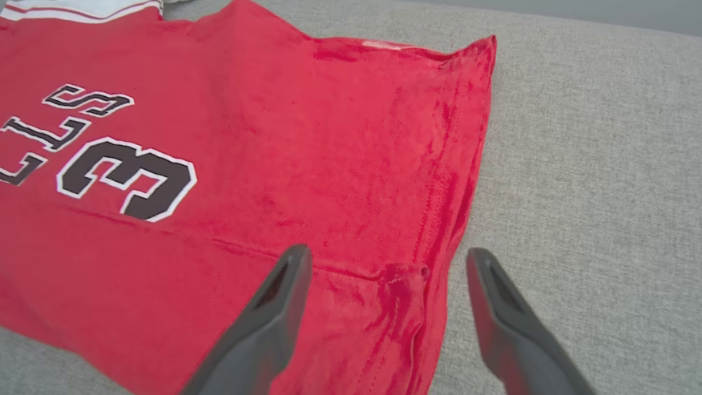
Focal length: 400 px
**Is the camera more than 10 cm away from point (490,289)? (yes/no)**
No

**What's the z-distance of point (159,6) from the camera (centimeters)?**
It's roughly 32.7 cm from the lens.

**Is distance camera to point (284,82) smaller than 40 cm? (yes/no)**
Yes

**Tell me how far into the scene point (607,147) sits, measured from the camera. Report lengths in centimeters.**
Roughly 20.8 cm.

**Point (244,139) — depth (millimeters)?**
I'd say 228 mm.

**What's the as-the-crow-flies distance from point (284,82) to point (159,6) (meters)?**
roughly 0.157 m

